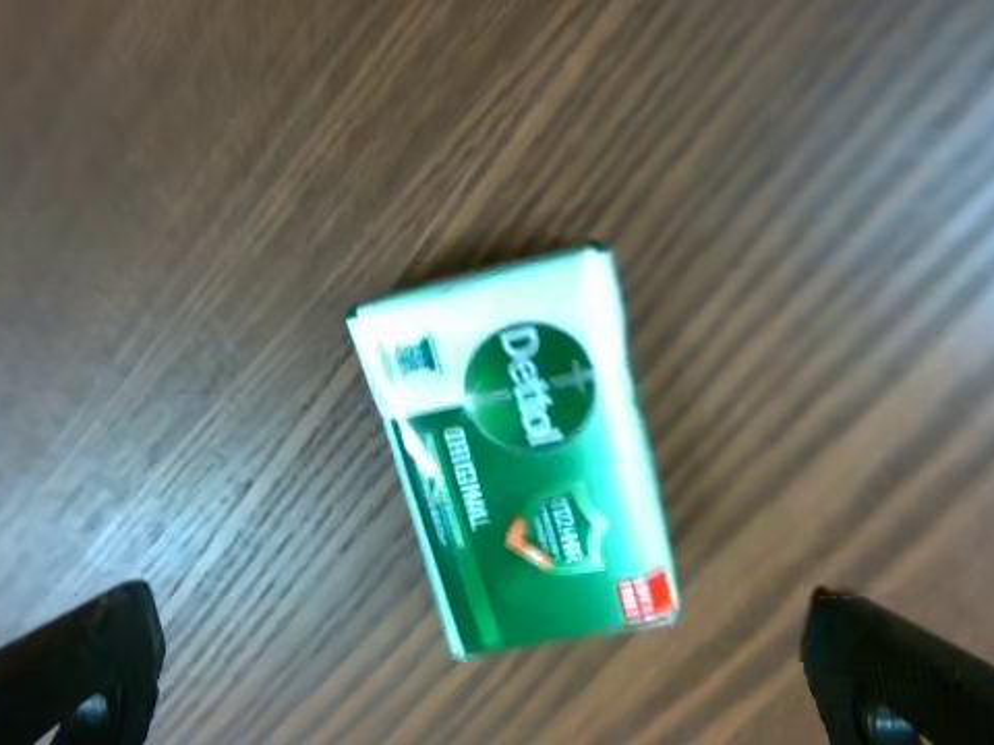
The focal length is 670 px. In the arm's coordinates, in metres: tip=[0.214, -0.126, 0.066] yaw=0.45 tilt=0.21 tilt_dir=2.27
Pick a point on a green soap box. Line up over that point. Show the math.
Green soap box: pixel (516, 477)
Spot straight below the gripper: (513, 477)
Offset right in the image ≈ 0.000 m
Offset up in the image ≈ 0.001 m
Image right, in the arm's axes = (cos(yaw), sin(yaw)) = (cos(0.45), sin(0.45)) = (0.900, 0.435)
Image up, in the arm's axes = (-sin(yaw), cos(yaw)) = (-0.435, 0.900)
Move = offset right · image right + offset up · image up = 0.000 · (0.900, 0.435) + 0.001 · (-0.435, 0.900) = (0.000, 0.001) m
Target = tip + move = (0.214, -0.126) + (0.000, 0.001) = (0.214, -0.125) m
Length of the move = √(0.000² + 0.001²) = 0.001 m
Lined up before moving (within 0.02 m)? 0.001 < 0.02, so yes
